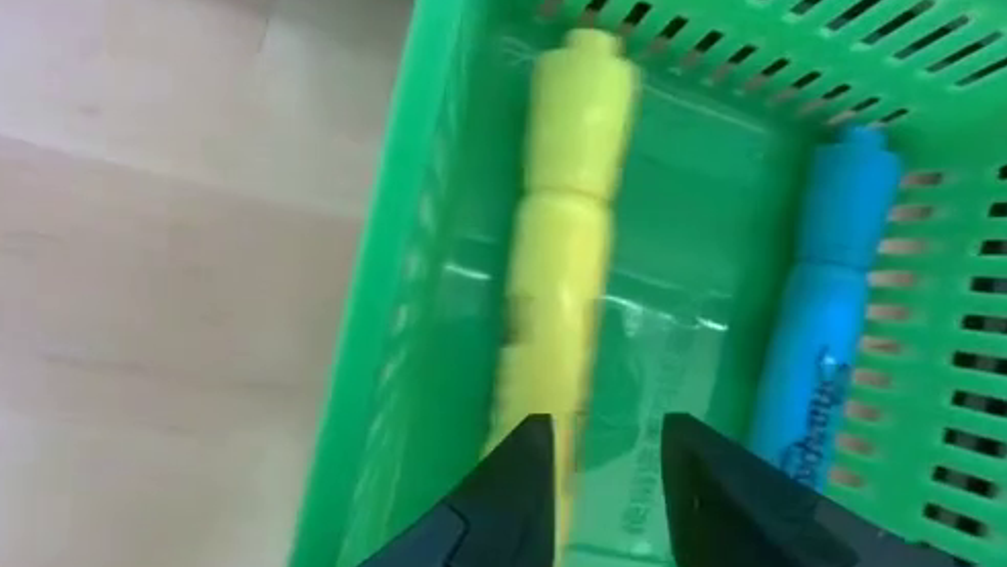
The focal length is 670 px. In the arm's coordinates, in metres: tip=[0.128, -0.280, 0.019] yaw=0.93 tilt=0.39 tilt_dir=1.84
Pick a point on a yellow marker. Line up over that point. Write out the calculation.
Yellow marker: at (586, 80)
Going straight down, the gripper lands at: (573, 418)
Error right in the picture ≈ -0.002 m
Error up in the picture ≈ 0.062 m
Picture right, in the arm's axes = (cos(yaw), sin(yaw)) = (cos(0.93), sin(0.93)) = (0.598, 0.802)
Picture up, in the arm's axes = (-sin(yaw), cos(yaw)) = (-0.802, 0.598)
Move = error right × picture right + error up × picture up = -0.002 × (0.598, 0.802) + 0.062 × (-0.802, 0.598) = (-0.051, 0.035) m
Goal = tip + move = (0.128, -0.280) + (-0.051, 0.035) = (0.077, -0.245) m
Distance to move = √((-0.051)² + 0.035²) = 0.062 m
Lined up to begin with (within 0.02 m)? 0.062 ≥ 0.02, so no
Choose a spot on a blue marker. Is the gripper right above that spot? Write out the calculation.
Blue marker: at (854, 168)
Going straight down, the gripper lands at: (573, 418)
Error right in the picture ≈ 0.055 m
Error up in the picture ≈ 0.051 m
Picture right, in the arm's axes = (cos(yaw), sin(yaw)) = (cos(0.93), sin(0.93)) = (0.598, 0.802)
Picture up, in the arm's axes = (-sin(yaw), cos(yaw)) = (-0.802, 0.598)
Move = error right × picture right + error up × picture up = 0.055 × (0.598, 0.802) + 0.051 × (-0.802, 0.598) = (-0.008, 0.075) m
Goal = tip + move = (0.128, -0.280) + (-0.008, 0.075) = (0.120, -0.205) m
Distance to move = √((-0.008)² + 0.075²) = 0.075 m
Lined up (within 0.02 m)? 0.075 ≥ 0.02, so no
